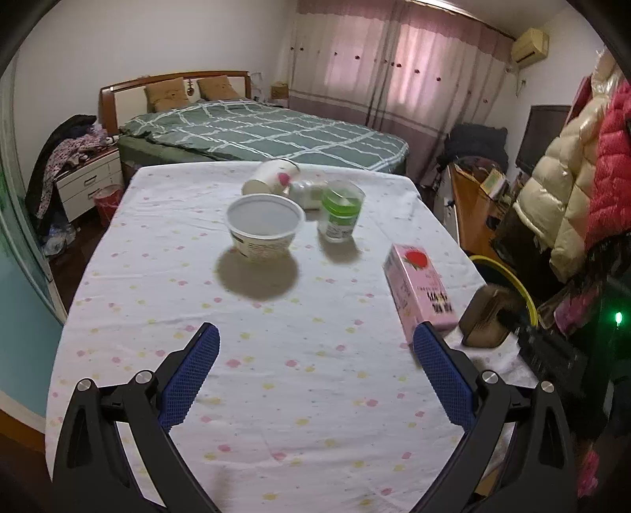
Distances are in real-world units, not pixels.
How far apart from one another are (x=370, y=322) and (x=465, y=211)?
3.604ft

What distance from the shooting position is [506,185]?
1.31 m

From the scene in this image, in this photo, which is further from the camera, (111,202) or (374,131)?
(374,131)

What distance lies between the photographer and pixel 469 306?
7.52 inches

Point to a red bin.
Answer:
[106,201]

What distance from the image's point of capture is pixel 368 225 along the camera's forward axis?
39.1 centimetres

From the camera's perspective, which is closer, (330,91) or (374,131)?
(374,131)

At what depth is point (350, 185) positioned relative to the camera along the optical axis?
1.085 ft

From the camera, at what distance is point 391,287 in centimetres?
28.8

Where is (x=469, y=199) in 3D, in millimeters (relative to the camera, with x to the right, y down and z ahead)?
(948, -367, 1220)

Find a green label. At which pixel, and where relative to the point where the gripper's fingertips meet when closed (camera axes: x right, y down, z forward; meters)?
(341,211), offset (0.037, -0.098, 0.184)

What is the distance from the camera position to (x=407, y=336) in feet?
0.78

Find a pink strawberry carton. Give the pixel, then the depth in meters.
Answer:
(418, 284), 0.248 meters

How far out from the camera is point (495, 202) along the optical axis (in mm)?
1341

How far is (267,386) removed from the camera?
0.596 ft

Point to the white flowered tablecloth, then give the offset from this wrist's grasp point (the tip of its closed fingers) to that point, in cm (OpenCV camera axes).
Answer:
(276,355), offset (-3.3, 5.1, 7.5)

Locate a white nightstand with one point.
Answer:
(86, 181)

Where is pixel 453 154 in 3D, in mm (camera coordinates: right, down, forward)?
(1435, -1076, 2016)

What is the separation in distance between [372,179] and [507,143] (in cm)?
265.0

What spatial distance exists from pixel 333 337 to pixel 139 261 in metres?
0.25

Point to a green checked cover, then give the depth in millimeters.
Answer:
[256, 130], 1484 millimeters

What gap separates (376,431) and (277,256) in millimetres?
219

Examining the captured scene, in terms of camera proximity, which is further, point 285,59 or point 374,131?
point 285,59
